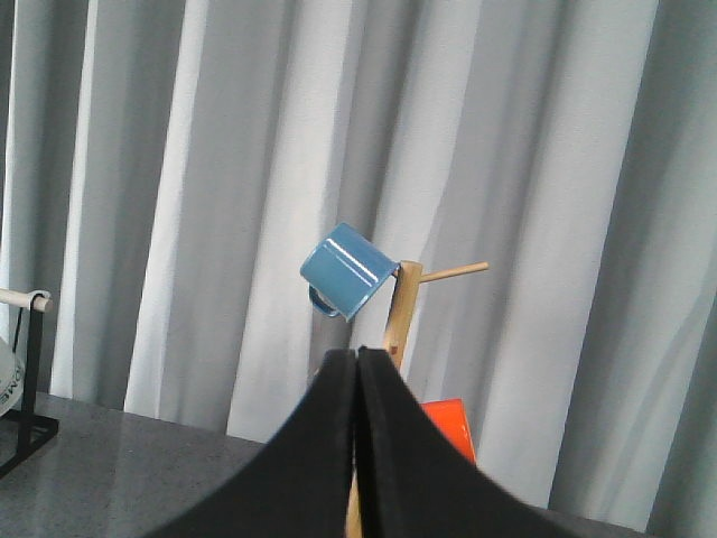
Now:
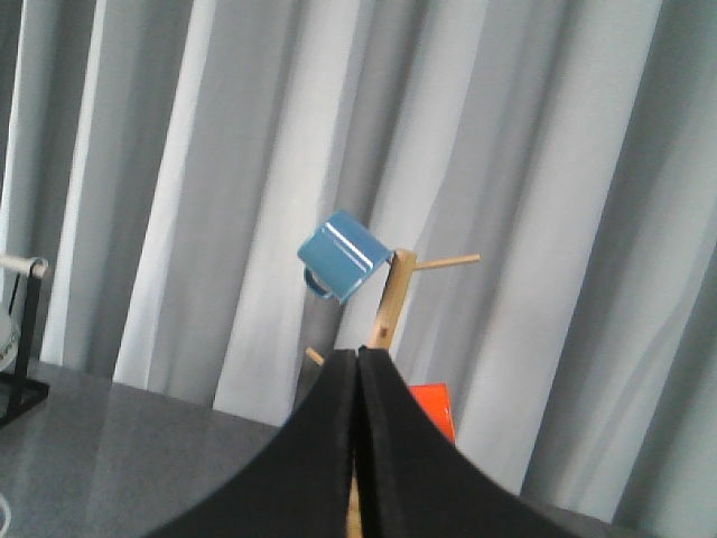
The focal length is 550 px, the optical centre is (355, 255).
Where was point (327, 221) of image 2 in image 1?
[329, 236]
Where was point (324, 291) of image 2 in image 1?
[330, 309]
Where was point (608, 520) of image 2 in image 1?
[642, 529]
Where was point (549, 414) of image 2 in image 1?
[572, 421]
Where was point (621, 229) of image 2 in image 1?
[633, 226]
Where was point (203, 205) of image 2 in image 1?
[204, 228]
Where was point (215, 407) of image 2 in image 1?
[229, 433]
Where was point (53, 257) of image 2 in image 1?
[57, 289]
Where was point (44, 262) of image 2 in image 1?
[45, 294]
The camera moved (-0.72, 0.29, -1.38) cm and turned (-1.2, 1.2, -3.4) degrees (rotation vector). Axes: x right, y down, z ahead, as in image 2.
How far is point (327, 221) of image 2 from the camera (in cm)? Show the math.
Same point in image 1: (329, 236)
Lens distortion: small
Without the rotation = (329, 236) rotated by (1.2, -1.2, 3.4) degrees = (319, 223)
Parallax in x = 319 − 327 = -8 px, too small to triangulate
Depth ≈ 52.0 cm
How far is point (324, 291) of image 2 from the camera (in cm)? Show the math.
Same point in image 1: (330, 309)
Lens distortion: small
Without the rotation = (330, 309) rotated by (1.2, -1.2, 3.4) degrees = (316, 296)
Parallax in x = 316 − 324 = -8 px, too small to triangulate
Depth ≈ 56.6 cm
